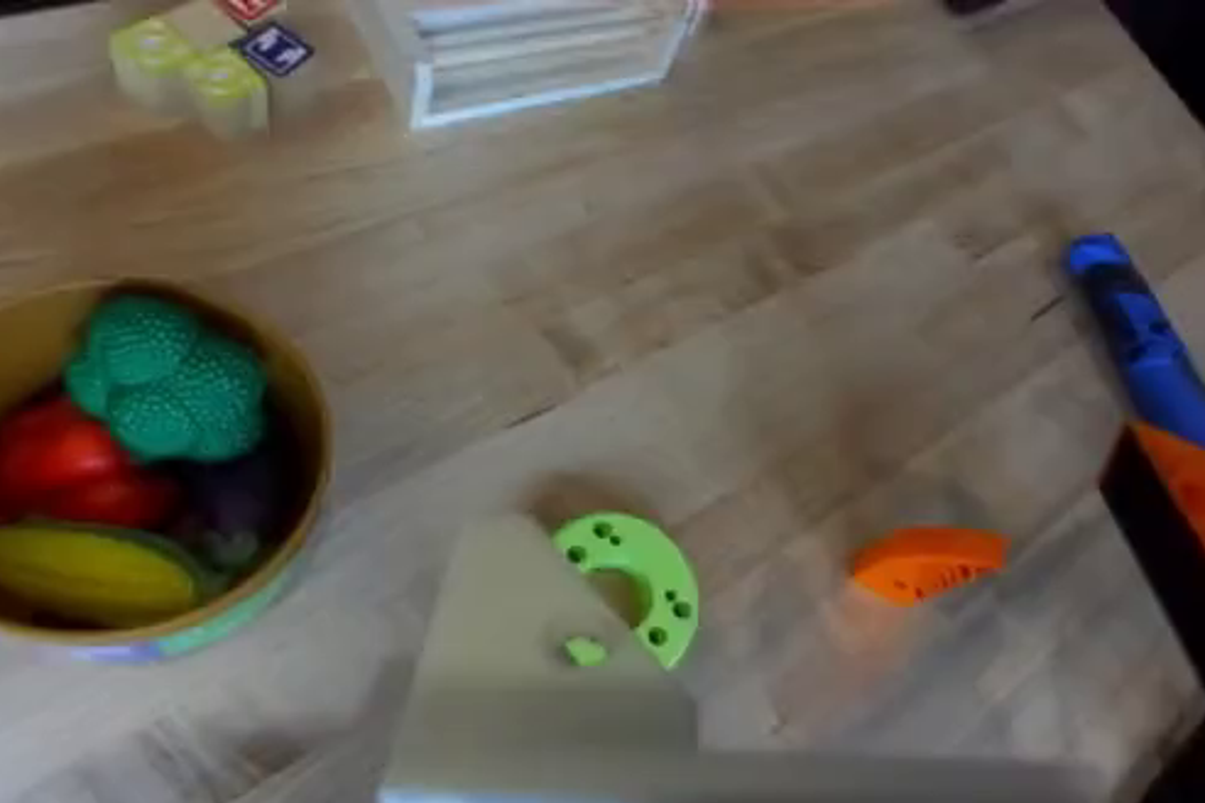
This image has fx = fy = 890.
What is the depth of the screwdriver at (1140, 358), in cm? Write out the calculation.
Physical size ≈ 5.6 cm
Endpoints: (1116, 373), (1179, 335)
Size in pixels = √((1179 − 1116)² + (373 − 335)²) = 74 px
Distance = focal length × physical size ÷ size in pixels = 890 × 5.6 ÷ 74 = 67.4 cm
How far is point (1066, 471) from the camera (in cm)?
65.2
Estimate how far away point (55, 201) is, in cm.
46.8
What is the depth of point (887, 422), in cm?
60.9
